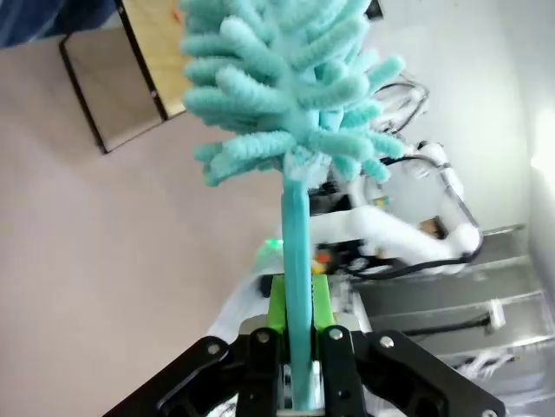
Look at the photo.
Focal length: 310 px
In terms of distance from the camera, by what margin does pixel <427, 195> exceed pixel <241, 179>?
Around 277.3 centimetres deeper.

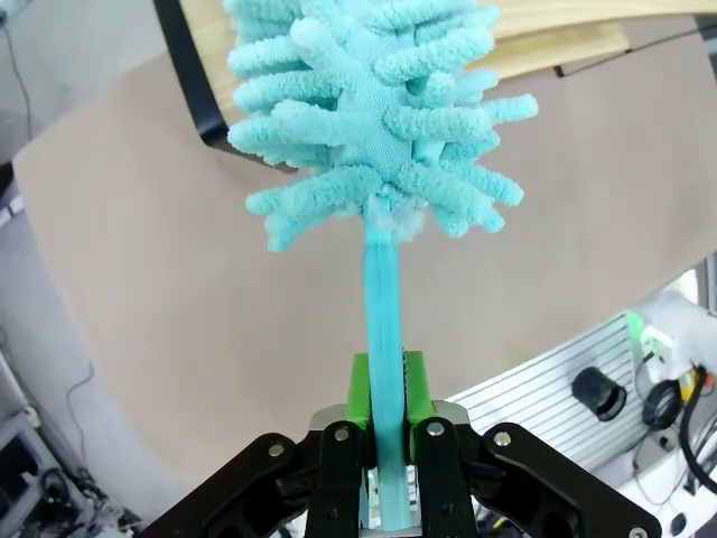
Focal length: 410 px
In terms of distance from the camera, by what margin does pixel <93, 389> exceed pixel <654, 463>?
Around 77.8 centimetres deeper.

